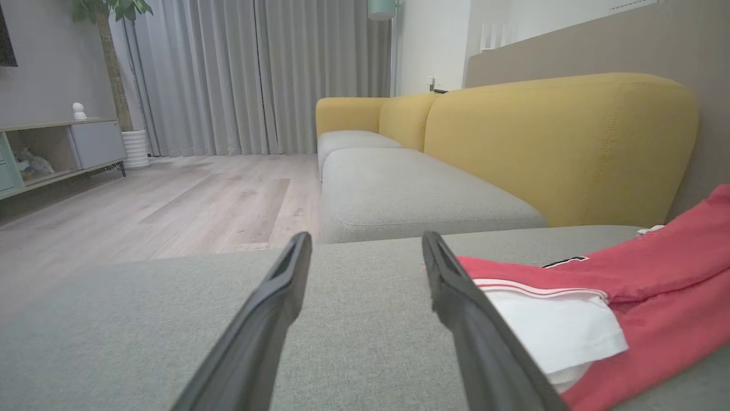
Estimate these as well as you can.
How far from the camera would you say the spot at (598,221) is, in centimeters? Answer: approximately 67.4cm
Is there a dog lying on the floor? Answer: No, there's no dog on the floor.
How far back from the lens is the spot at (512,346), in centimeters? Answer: approximately 6.2cm
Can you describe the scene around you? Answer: This is a living room with a long sofa that has grey seats and a yellow back, and some red and white fabric lies on the grey surface in front. Across the wooden floor there are a low cabinet, a potted plant and closed grey curtains.
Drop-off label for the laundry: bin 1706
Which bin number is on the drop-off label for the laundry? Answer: Bin 1706
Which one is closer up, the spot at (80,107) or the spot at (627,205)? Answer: the spot at (627,205)
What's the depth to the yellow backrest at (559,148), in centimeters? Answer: approximately 72.0cm
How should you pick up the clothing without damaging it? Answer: Pinch a fold gently and lift slowly.
